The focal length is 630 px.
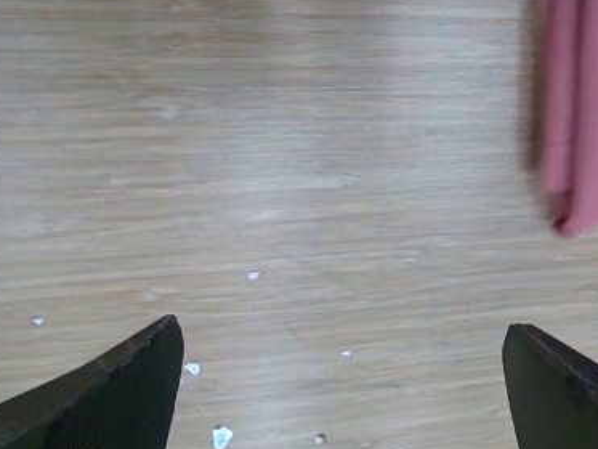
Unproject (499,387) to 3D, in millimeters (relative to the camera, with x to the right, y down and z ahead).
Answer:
(100, 82, 304)

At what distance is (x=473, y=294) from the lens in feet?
0.89

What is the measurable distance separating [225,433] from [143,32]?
0.588ft

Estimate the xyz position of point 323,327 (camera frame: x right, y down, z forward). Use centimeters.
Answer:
(1.1, 4.4, 26.7)

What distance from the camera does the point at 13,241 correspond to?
227mm

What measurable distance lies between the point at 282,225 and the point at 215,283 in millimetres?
35

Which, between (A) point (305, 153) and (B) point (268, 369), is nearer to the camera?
(A) point (305, 153)

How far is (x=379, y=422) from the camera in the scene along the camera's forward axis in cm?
30.2

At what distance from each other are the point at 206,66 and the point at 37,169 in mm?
65

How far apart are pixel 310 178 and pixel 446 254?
0.228 ft

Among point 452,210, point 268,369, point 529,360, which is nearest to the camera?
point 529,360

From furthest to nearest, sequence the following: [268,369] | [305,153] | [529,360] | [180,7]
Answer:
1. [268,369]
2. [305,153]
3. [180,7]
4. [529,360]

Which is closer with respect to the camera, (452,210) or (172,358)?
(172,358)

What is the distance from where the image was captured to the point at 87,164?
21.8cm

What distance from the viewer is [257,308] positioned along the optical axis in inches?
10.14

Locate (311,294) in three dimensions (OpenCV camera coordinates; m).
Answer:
(0.006, 0.029, 0.258)

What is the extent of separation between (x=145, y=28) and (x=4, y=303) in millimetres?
115

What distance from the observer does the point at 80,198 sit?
223 mm

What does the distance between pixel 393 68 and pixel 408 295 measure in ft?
0.32

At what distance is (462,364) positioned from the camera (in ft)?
0.96

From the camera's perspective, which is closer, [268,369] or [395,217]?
[395,217]

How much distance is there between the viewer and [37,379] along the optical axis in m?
0.26

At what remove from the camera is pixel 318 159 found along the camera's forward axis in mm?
229
